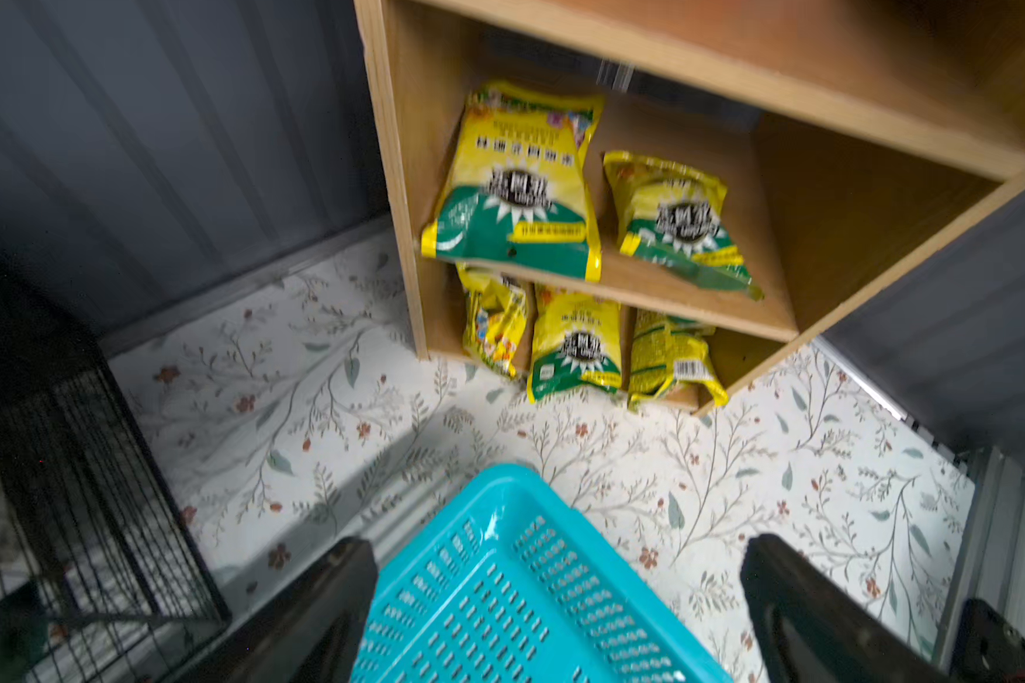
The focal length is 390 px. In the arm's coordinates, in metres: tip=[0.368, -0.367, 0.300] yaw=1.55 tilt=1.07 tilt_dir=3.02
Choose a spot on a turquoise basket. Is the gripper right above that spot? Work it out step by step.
Turquoise basket: pixel (509, 596)
Spot straight below the gripper: (494, 595)
Offset right in the image ≈ 0.012 m
Offset up in the image ≈ -0.001 m
Image right, in the arm's axes = (cos(yaw), sin(yaw)) = (cos(1.55), sin(1.55)) = (0.021, 1.000)
Image up, in the arm's axes = (-sin(yaw), cos(yaw)) = (-1.000, 0.021)
Move = offset right × image right + offset up × image up = 0.012 × (0.021, 1.000) + (-0.001) × (-1.000, 0.021) = (0.001, 0.012) m
Goal = tip + move = (0.368, -0.367) + (0.001, 0.012) = (0.369, -0.355) m
Length of the move = √(0.001² + 0.012²) = 0.012 m
Lined up (within 0.02 m)? 0.012 < 0.02, so yes
